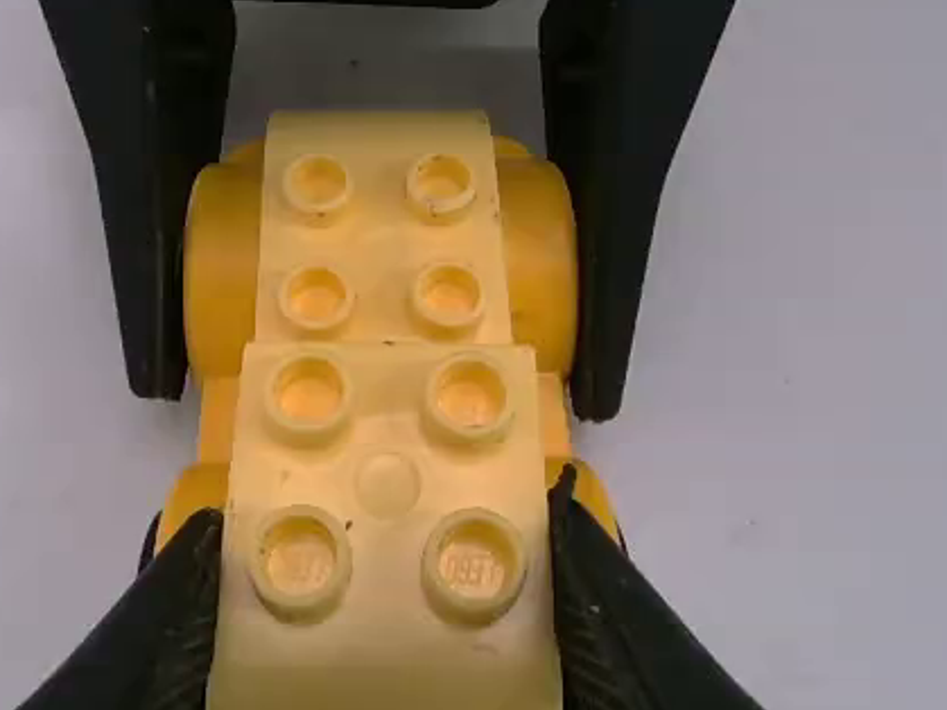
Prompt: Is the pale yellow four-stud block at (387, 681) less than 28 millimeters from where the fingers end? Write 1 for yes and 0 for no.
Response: 1

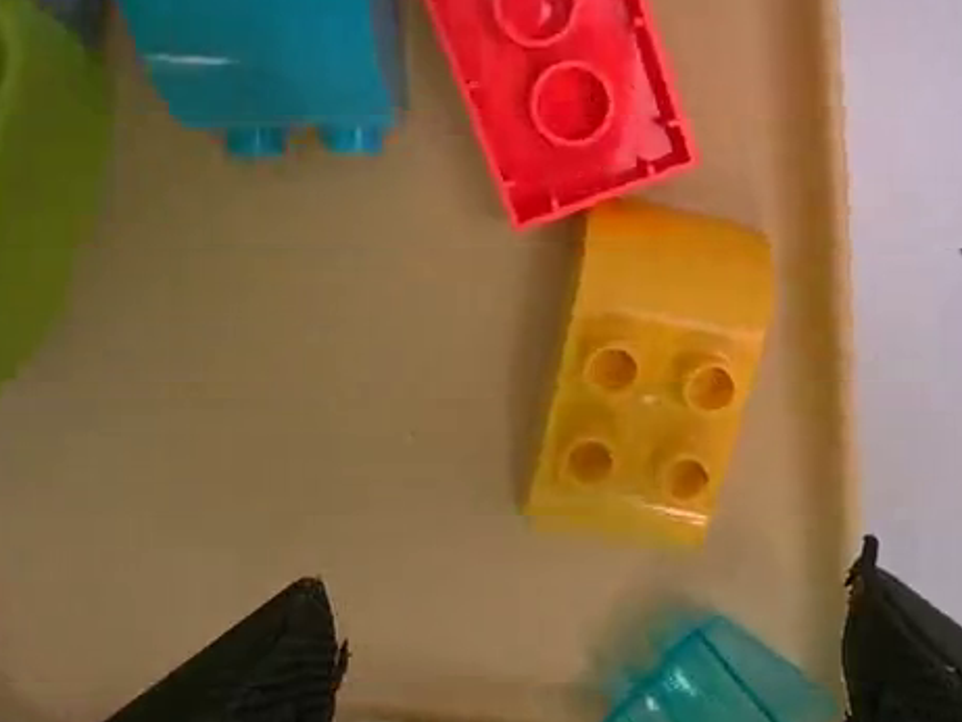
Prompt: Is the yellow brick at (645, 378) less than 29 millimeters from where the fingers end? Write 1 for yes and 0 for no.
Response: 0

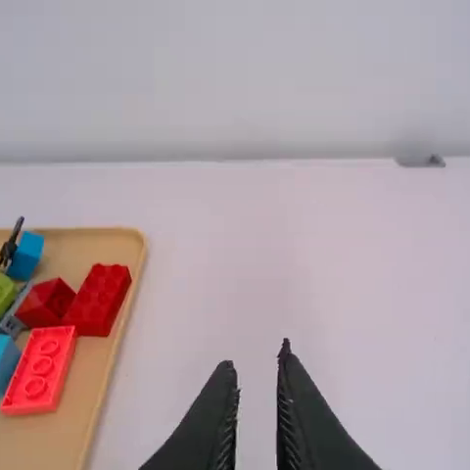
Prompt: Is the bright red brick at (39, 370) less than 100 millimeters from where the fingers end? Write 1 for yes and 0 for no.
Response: 0

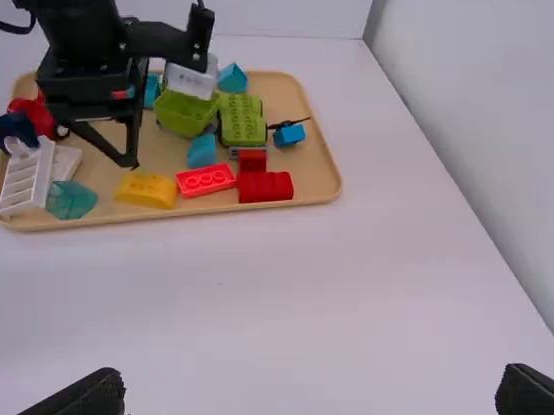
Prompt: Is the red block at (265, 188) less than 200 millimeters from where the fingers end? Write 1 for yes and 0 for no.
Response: 0

